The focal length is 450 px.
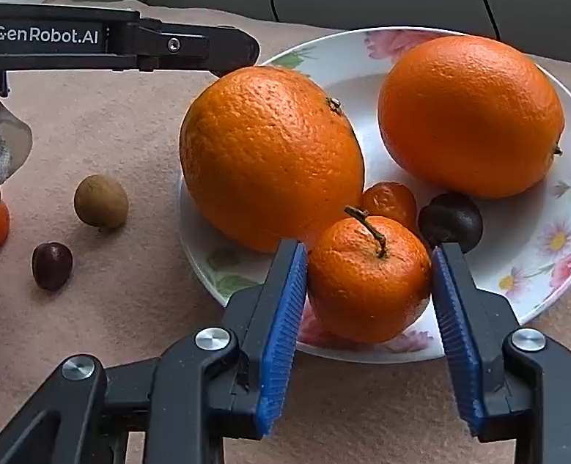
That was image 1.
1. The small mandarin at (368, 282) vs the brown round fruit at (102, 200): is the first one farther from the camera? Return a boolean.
false
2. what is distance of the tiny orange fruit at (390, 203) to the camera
16.5 cm
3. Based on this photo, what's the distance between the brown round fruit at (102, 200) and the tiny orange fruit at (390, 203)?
13.6 cm
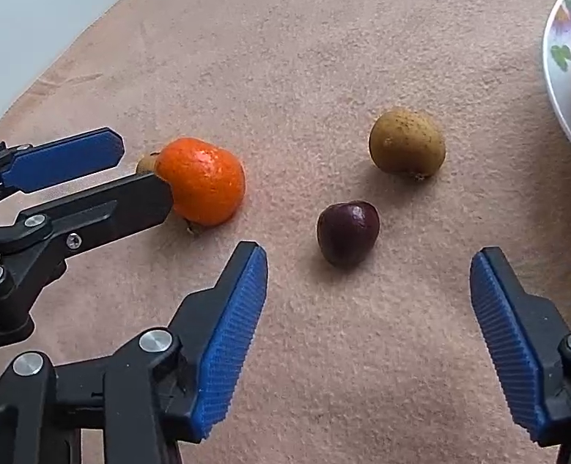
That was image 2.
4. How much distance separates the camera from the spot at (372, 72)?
21.3 cm
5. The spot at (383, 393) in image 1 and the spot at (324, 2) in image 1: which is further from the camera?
the spot at (324, 2) in image 1
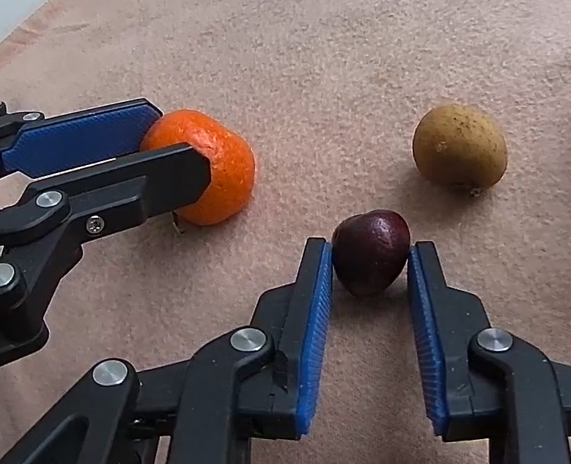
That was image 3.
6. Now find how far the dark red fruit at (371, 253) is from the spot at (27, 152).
11.6 cm
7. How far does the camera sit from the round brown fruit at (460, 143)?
11.9 cm
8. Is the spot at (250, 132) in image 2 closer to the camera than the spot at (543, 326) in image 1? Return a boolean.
false
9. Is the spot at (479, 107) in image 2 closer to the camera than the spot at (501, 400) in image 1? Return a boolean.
false
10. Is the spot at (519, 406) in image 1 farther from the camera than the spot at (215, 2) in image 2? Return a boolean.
false
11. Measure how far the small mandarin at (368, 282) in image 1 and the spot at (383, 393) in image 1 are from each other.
5.9 cm
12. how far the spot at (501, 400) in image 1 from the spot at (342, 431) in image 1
9.0 cm
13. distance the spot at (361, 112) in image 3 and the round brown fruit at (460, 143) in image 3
5.4 cm
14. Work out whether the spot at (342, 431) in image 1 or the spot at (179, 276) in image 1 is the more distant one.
the spot at (179, 276) in image 1
